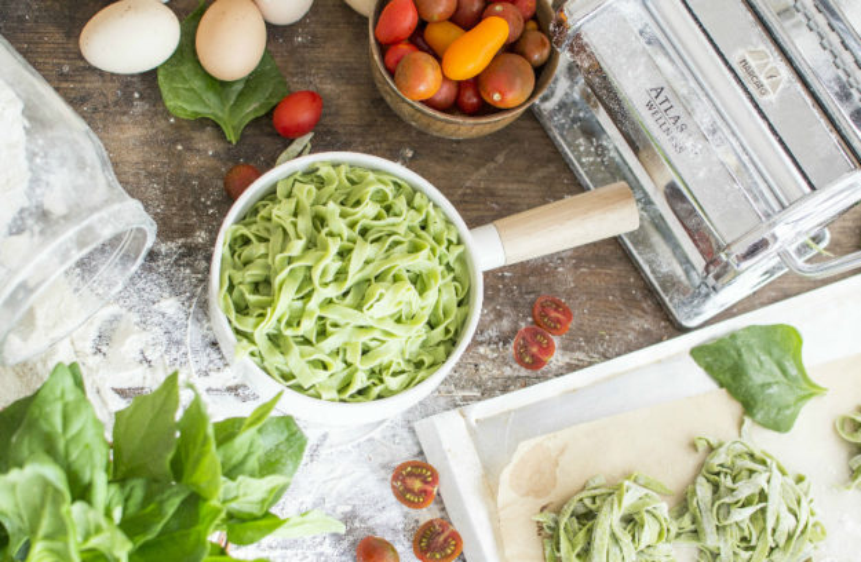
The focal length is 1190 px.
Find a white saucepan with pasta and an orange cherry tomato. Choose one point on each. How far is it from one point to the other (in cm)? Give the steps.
White saucepan with pasta: pixel (369, 280), depth ≈ 65.6 cm
Orange cherry tomato: pixel (475, 48), depth ≈ 68.7 cm
Difference in the image plane ≈ 14.7 cm
Depth difference = 68.7 − 65.6 = 3.1 cm
Distance = √(difference in the image plane² + depth difference²) = √(14.7² + 3.1²) = 15.0 cm
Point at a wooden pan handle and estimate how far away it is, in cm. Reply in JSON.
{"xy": [568, 222], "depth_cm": 69.7}
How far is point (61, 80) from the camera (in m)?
0.725
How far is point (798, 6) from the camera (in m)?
0.642
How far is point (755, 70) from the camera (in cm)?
65.1
